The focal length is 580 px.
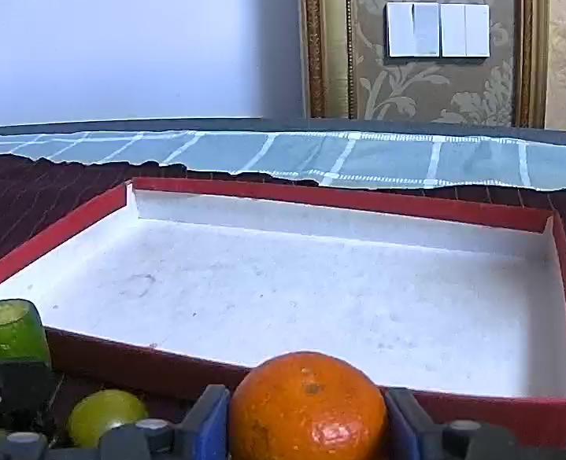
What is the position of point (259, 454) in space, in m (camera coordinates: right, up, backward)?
(-0.005, -0.049, -0.121)

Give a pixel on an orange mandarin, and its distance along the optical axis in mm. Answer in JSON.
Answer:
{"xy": [308, 428], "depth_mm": 120}

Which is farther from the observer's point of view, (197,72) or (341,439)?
(197,72)

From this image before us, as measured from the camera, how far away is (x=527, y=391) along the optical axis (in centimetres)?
25.0

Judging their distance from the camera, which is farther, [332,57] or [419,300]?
[332,57]

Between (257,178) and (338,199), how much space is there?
0.135 m

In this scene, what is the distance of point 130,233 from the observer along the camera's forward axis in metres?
0.435

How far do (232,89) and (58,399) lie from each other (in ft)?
2.752

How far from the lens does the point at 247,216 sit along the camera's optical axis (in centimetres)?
42.6

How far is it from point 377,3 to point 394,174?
0.468m

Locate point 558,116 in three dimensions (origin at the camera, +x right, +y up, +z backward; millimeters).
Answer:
(514, 217, -1002)

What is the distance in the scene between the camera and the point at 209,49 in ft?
3.305

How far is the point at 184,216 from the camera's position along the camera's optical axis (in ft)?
1.455

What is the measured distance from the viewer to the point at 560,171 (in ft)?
1.695

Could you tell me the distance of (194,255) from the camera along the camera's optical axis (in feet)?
1.305

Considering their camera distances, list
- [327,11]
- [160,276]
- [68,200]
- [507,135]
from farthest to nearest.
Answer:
[327,11] > [507,135] > [68,200] > [160,276]

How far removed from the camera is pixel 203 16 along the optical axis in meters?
0.983

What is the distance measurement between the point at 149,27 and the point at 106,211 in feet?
2.217
